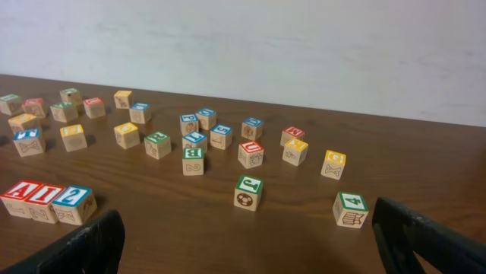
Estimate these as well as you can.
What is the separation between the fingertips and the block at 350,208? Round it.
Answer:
The block at 350,208 is 24 cm away.
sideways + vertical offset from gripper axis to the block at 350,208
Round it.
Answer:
It's 13 cm to the right and 13 cm down in the gripper's frame.
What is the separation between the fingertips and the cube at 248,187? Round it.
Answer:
The cube at 248,187 is 22 cm away.
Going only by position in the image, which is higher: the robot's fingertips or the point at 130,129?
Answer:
The point at 130,129 is higher in the image.
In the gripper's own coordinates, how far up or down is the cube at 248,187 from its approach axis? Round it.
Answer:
The up/down offset of the cube at 248,187 from the tool axis, in the end effector's frame, is 12 cm down.
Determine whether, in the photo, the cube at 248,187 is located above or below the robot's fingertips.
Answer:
In the photo, the cube at 248,187 is above the robot's fingertips.
